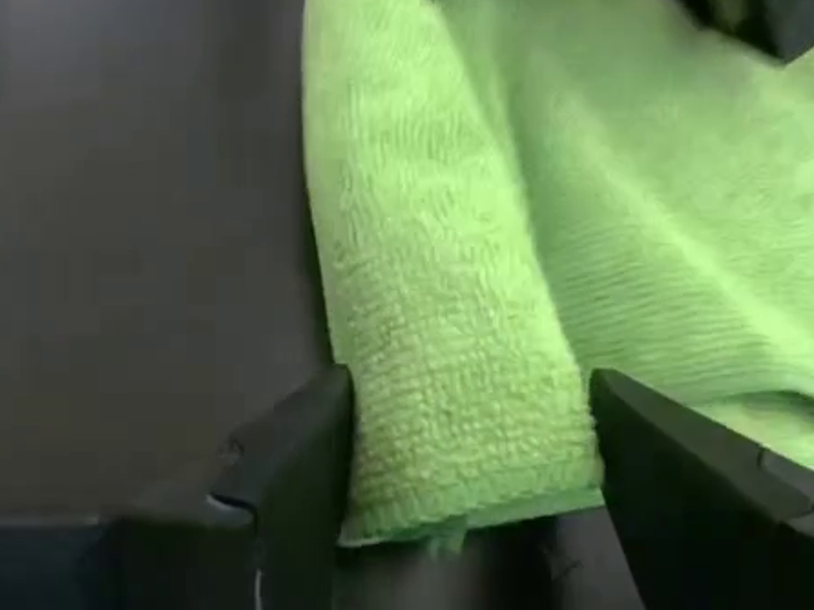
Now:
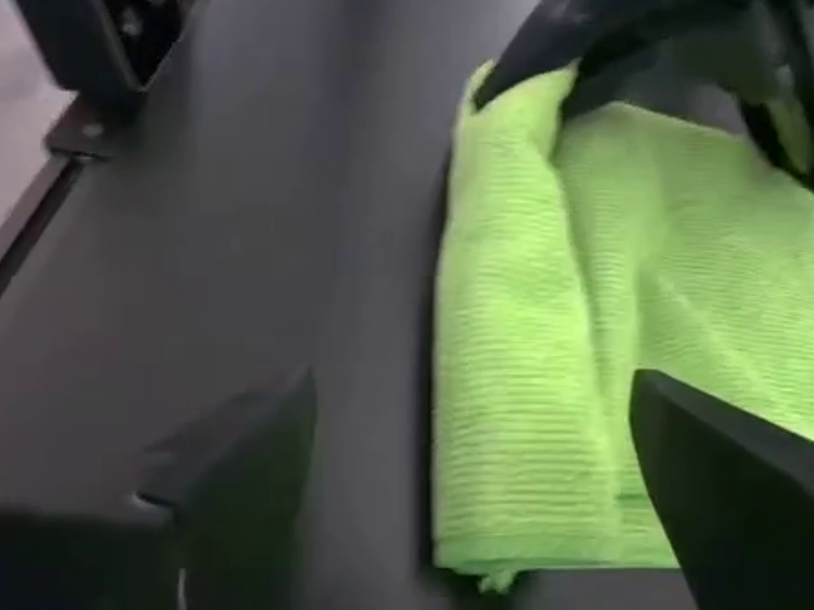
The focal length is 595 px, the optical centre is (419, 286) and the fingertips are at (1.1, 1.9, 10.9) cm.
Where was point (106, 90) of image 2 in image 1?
out of view
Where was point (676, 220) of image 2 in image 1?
[593, 94]
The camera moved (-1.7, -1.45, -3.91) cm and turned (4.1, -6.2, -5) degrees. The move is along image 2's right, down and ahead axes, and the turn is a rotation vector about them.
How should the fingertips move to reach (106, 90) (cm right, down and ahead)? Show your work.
In image 1: out of view, so can't triangulate
Estimated depth ≈ 19.6 cm
Right of the camera = (x − centre x) × depth / focal length = (106 − 419) × 19.6 / 595 = -10.3 cm
Down from the camera = (y − centre y) × depth / focal length = (90 − 286) × 19.6 / 595 = -6.5 cm
From the fingertips = (right, down, depth) − fingertips = (-10.3, -6.5, 19.6) − (1.1, 1.9, 10.9) = (-11.4, -8.4, 8.7) cm
Between the fingers? no
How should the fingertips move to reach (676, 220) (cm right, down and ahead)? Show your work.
In image 1: (593, 94)
Lens distortion: small
Corrected for the turn = (593, 94) rotated by (-4.1, 6.2, 5) degrees = (676, 152)
Disparity in y = 152 − 220 = -68 px
Pixels from centre = 152 − 286 = -134 px
Depth = (focal length × move down − pixels from centre × move ahead) / disparity = (595 × (-1.45) − (-134) × (-3.91)) / (-68) = (-862.75 − 523.94) / (-68) = -1386.69 / (-68) = 20.4 cm
Right of the camera = (x − centre x) × depth / focal length = (676 − 419) × 20.4 / 595 = 8.8 cm
Down from the camera = (y − centre y) × depth / focal length = (220 − 286) × 20.4 / 595 = -2.3 cm
From the fingertips = (right, down, depth) − fingertips = (8.8, -2.3, 20.4) − (1.1, 1.9, 10.9) = (7.7, -4.2, 9.5) cm
Between the fingers? no
